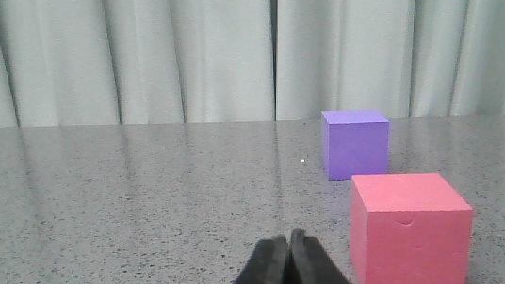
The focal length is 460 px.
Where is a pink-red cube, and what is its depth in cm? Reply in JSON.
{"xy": [411, 219], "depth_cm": 25.6}
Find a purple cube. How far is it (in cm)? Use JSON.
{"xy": [354, 134], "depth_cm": 45.5}
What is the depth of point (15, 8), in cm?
65.0
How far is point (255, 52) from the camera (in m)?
0.683
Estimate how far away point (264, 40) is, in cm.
67.5
